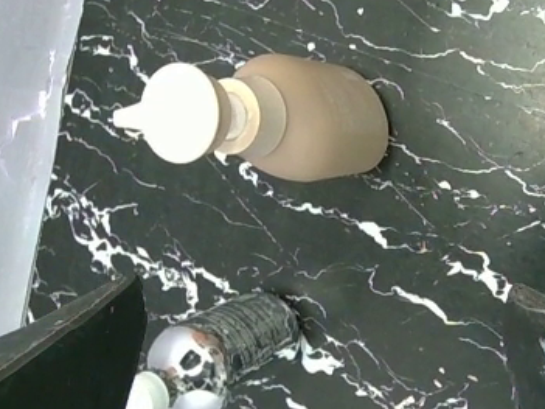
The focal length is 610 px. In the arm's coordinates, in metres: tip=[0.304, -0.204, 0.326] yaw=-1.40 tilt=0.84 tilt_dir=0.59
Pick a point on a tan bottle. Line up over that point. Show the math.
Tan bottle: at (305, 120)
Where the gripper would land: (512, 191)
Error right in the picture ~ -0.099 m
Error up in the picture ~ 0.048 m
Picture right, in the arm's axes = (cos(yaw), sin(yaw)) = (cos(-1.40), sin(-1.40)) = (0.170, -0.985)
Picture up, in the arm's axes = (-sin(yaw), cos(yaw)) = (0.985, 0.170)
Move = error right * picture right + error up * picture up = -0.099 * (0.170, -0.985) + 0.048 * (0.985, 0.170) = (0.030, 0.106) m
Target = tip + move = (0.304, -0.204) + (0.030, 0.106) = (0.334, -0.098) m
Distance to move = sqrt(0.030**2 + 0.106**2) = 0.110 m
Lined up already (within 0.02 m)? 0.110 >= 0.02, so no
